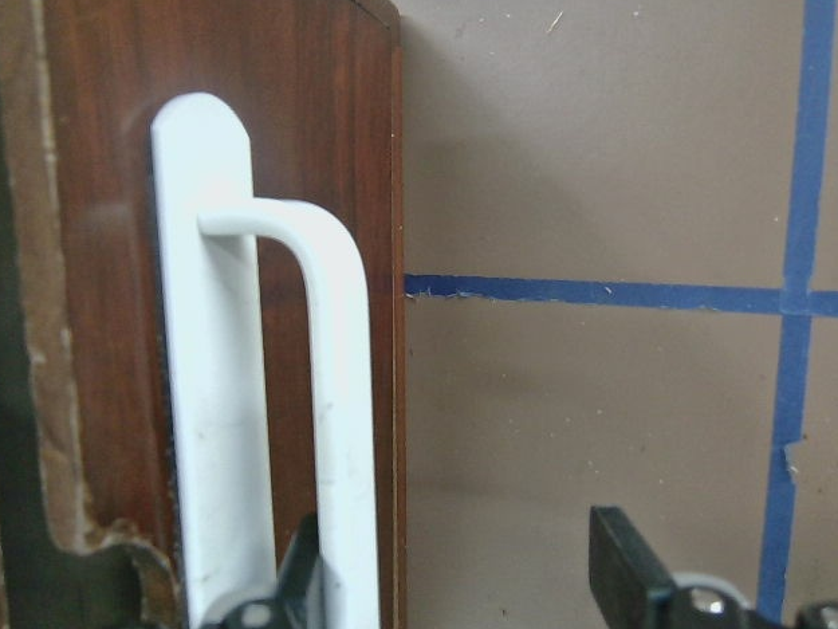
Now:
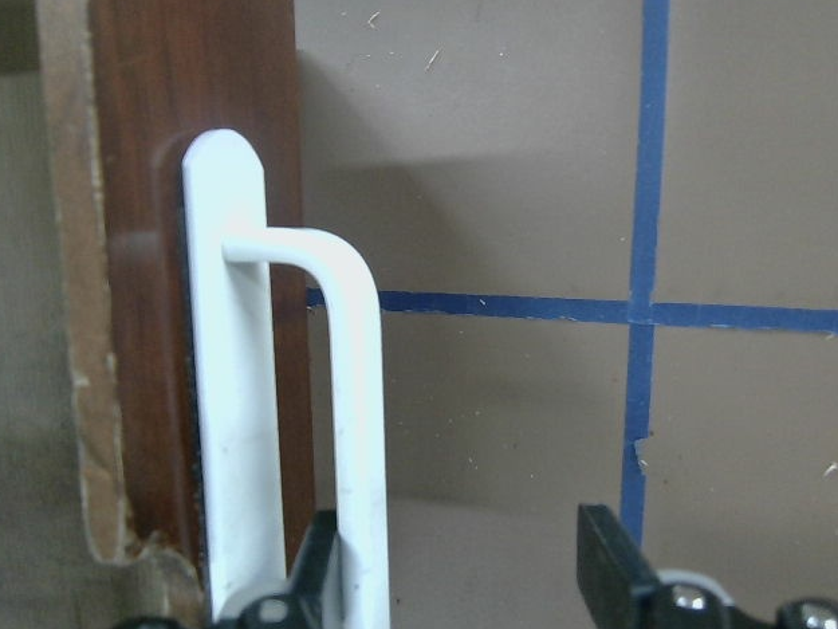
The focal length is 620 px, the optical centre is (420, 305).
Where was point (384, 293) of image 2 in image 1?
[491, 279]
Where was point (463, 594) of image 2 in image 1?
[578, 608]
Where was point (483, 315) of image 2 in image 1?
[609, 305]
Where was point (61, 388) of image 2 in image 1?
hidden
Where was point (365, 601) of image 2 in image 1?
moved
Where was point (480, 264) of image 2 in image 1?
[606, 248]
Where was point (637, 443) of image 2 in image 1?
[787, 447]
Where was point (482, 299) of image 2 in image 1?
[607, 287]
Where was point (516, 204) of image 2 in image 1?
[651, 181]
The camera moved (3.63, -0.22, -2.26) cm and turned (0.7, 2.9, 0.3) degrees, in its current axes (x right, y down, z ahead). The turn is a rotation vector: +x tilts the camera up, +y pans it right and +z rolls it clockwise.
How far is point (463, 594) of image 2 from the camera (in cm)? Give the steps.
Same point in image 1: (578, 608)
Lens distortion: small
Corrected for the turn = (578, 608) rotated by (-0.7, -2.9, -0.3) degrees = (547, 613)
Disparity in x = 547 − 463 = 84 px
Pixels from centre = 547 − 420 = 127 px
Depth = (focal length × move right − pixels from centre × move ahead) ÷ disparity = (620 × 3.63 − 127 × (-2.26)) ÷ 84 = (2250.6 − (-287.02)) ÷ 84 = 2537.62 ÷ 84 = 30.2 cm
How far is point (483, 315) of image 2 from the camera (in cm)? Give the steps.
Same point in image 1: (609, 305)
Lens distortion: small
Corrected for the turn = (609, 305) rotated by (-0.7, -2.9, -0.3) degrees = (575, 312)
Disparity in x = 575 − 483 = 92 px
Pixels from centre = 575 − 420 = 155 px
Depth = (focal length × move right − pixels from centre × move ahead) ÷ disparity = (620 × 3.63 − 155 × (-2.26)) ÷ 92 = (2250.6 − (-350.3)) ÷ 92 = 2600.9 ÷ 92 = 28.3 cm
